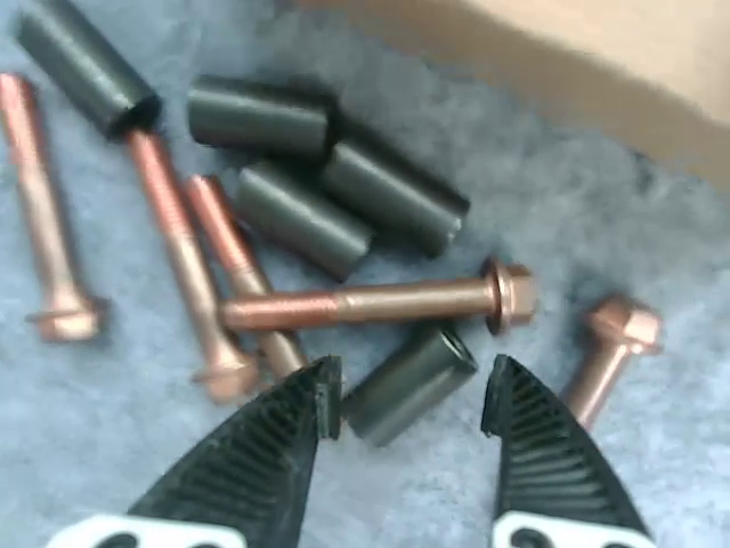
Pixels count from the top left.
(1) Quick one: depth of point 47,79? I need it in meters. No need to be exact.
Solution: 0.14 meters
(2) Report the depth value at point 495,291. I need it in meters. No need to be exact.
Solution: 0.13 meters
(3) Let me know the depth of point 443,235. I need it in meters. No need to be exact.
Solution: 0.12 meters
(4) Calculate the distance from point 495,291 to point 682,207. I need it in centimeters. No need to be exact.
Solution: 5 centimeters
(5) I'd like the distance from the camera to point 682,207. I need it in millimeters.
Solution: 128 millimeters
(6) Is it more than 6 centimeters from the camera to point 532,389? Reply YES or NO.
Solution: YES
